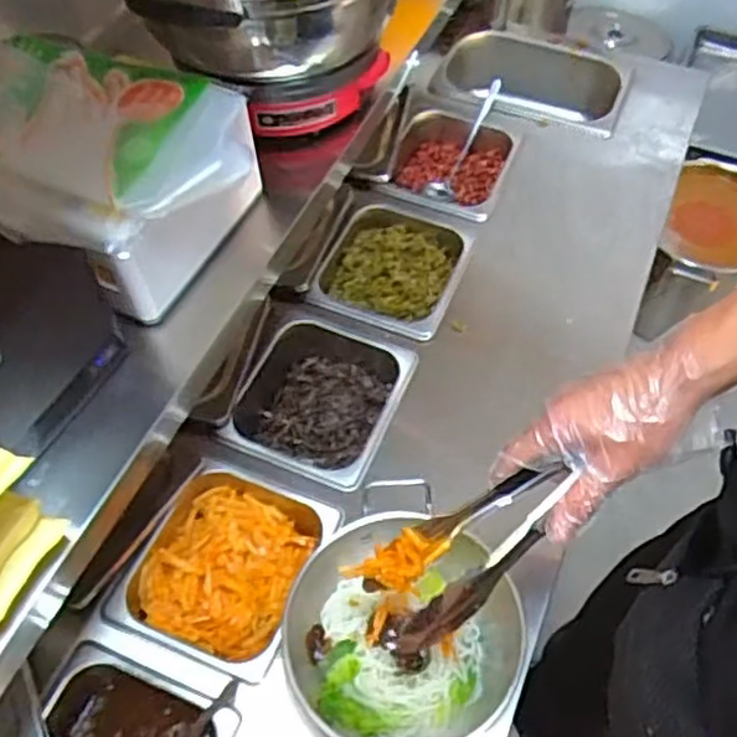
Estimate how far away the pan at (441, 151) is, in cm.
102.7
